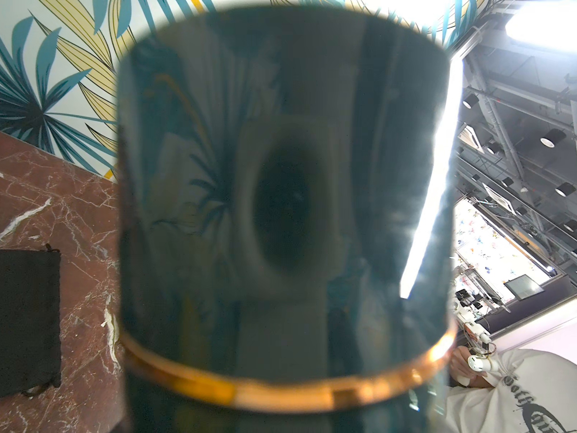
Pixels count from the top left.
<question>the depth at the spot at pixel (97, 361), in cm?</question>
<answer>38.0</answer>
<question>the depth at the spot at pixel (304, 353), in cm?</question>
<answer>6.3</answer>
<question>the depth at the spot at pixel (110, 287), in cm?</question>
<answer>45.9</answer>
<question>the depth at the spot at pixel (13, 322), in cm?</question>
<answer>33.7</answer>
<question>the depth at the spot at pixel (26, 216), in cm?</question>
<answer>43.5</answer>
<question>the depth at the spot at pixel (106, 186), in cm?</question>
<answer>60.1</answer>
